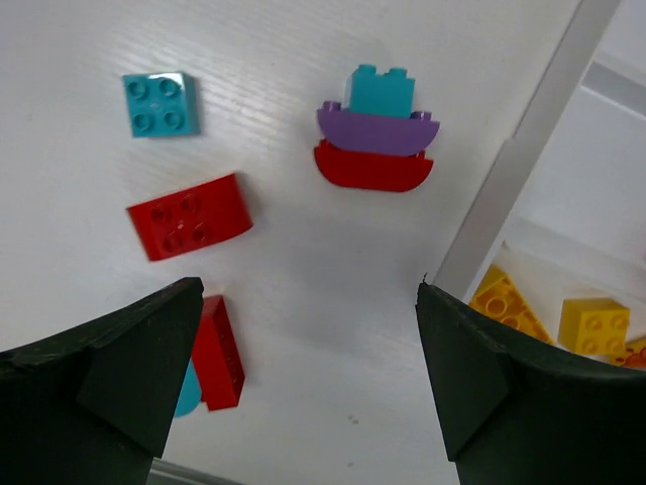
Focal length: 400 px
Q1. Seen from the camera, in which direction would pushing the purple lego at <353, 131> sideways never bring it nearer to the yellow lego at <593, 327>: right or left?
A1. left

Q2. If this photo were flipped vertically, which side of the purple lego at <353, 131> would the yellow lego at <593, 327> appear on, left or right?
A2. right

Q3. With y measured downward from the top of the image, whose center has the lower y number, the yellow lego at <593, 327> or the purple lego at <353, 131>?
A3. the purple lego

